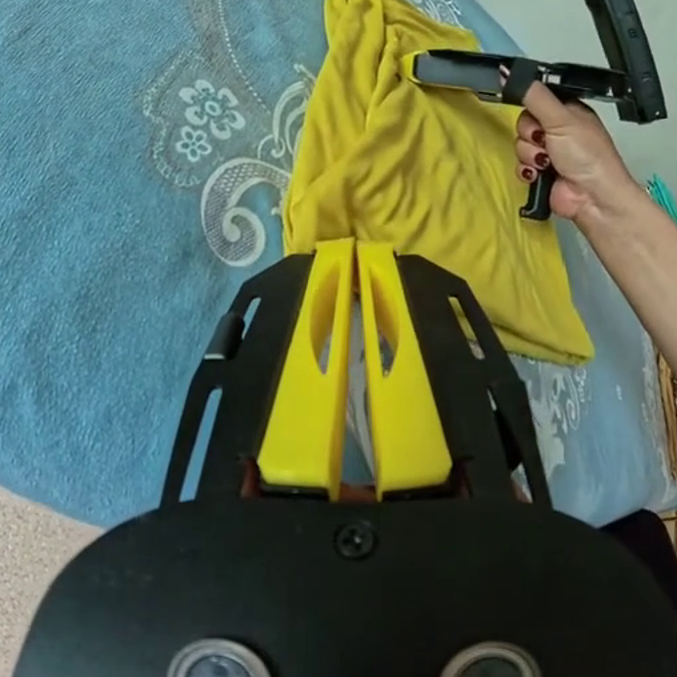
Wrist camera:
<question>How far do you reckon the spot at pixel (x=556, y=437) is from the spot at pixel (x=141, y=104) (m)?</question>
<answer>0.505 meters</answer>
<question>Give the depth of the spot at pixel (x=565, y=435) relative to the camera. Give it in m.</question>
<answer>0.410 meters</answer>
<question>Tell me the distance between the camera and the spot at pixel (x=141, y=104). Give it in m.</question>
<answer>0.187 meters</answer>
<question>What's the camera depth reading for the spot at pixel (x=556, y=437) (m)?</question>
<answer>0.390 meters</answer>
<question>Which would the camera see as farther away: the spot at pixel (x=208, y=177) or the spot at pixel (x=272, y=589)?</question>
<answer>The spot at pixel (x=208, y=177)</answer>
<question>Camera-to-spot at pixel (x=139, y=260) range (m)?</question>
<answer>0.178 meters</answer>
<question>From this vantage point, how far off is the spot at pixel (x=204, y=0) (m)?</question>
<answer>0.228 meters</answer>
